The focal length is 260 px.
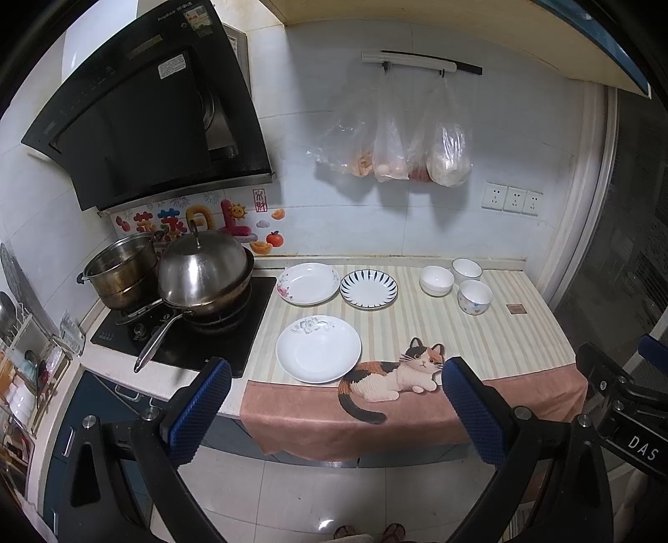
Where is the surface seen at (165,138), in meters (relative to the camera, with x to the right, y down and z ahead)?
(-0.404, -0.342, 0.432)

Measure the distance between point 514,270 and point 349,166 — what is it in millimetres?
800

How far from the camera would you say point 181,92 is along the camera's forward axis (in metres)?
0.35

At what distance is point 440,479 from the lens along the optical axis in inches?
35.66

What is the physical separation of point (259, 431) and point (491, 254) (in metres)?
0.99

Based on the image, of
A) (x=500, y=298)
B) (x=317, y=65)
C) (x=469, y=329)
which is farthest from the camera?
(x=500, y=298)

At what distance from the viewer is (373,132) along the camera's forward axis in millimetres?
579

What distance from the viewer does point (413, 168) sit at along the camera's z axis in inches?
25.68

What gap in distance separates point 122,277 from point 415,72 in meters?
1.06

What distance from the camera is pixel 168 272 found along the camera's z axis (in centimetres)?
57.2

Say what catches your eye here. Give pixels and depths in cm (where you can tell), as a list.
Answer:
- steel pot (119,271): 59.2 cm
- flowered plate (308,283): 86.8 cm
- black cooktop (233,334): 69.3 cm
- range hood (146,108)
- blue-striped plate (368,289): 83.5 cm
- plain white plate (318,348): 65.6 cm

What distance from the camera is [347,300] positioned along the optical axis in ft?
2.59

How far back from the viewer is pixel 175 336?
2.210ft

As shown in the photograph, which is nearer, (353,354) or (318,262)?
(353,354)

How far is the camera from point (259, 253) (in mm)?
929

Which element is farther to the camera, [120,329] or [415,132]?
[120,329]

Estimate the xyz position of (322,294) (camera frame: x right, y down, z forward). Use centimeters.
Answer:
(-4.6, 3.5, 82.6)

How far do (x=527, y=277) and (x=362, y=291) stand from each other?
28.84 inches
